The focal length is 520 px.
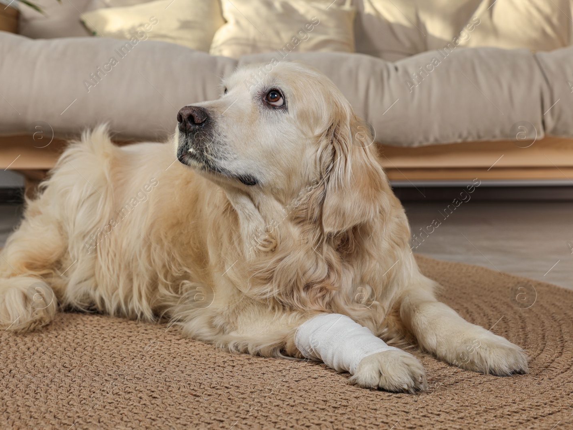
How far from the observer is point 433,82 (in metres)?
2.46

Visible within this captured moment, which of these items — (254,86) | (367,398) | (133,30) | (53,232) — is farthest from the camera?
(133,30)

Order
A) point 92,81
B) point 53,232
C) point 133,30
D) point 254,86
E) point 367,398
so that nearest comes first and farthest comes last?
point 367,398, point 254,86, point 53,232, point 92,81, point 133,30

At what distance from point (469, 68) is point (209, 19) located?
5.92 feet

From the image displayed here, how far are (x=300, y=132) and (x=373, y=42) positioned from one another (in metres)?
2.79

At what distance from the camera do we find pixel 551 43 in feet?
12.3

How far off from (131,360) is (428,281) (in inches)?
33.7

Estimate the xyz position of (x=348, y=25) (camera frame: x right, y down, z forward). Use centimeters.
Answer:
(43, -129, 355)

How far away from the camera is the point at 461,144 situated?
8.58 feet

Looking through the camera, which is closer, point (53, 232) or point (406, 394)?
point (406, 394)

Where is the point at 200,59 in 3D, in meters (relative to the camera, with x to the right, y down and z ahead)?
(-0.41, -0.74, 2.47)

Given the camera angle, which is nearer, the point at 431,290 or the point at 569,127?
the point at 431,290

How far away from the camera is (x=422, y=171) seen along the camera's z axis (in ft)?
9.01

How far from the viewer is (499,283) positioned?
196cm

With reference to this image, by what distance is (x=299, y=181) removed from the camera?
1324 millimetres

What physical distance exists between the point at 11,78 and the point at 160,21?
1.32 meters

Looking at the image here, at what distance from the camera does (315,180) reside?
4.40 ft

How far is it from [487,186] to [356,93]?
8.72 ft

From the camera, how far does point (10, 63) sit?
2295 millimetres

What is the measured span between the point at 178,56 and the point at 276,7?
4.07 feet

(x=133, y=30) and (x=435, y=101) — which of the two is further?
(x=133, y=30)

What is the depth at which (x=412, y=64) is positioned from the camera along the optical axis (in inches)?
100

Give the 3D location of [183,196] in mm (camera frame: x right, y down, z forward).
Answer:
(-313, -57, 1565)
